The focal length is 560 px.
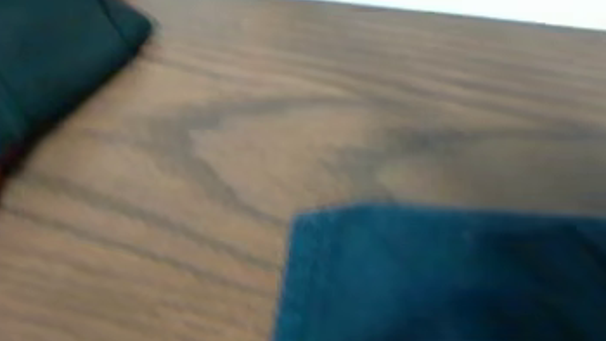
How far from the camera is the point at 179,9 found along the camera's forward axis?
0.31 meters

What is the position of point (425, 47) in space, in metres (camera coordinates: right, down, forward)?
(0.058, -0.057, 0.265)

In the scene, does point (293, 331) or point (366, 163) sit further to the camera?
point (366, 163)

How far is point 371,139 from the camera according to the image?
238mm

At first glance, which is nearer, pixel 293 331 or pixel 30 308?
pixel 293 331

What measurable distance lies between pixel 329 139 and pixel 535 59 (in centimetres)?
10.2

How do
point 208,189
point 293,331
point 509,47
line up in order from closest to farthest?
1. point 293,331
2. point 208,189
3. point 509,47

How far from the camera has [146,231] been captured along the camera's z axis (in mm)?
228

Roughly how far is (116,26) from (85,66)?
0.03 meters

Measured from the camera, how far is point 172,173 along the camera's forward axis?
0.24 metres

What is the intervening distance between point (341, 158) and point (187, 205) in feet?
0.21

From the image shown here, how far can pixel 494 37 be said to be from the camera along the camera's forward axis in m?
0.26

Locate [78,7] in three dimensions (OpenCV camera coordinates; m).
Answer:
(-0.105, -0.076, 0.282)

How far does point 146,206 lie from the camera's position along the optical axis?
0.770 ft

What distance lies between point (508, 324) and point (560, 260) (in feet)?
0.10

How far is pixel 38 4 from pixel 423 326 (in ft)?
0.74

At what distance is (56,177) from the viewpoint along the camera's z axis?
252 mm

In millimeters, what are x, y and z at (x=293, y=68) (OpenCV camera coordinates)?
(-4, -47, 270)

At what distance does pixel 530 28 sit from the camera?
0.26 m

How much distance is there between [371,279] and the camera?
0.19 metres

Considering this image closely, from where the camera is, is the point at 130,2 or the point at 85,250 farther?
the point at 130,2

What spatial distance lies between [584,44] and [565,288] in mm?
129

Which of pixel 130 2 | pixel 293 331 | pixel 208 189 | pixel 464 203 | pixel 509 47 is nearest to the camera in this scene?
pixel 293 331
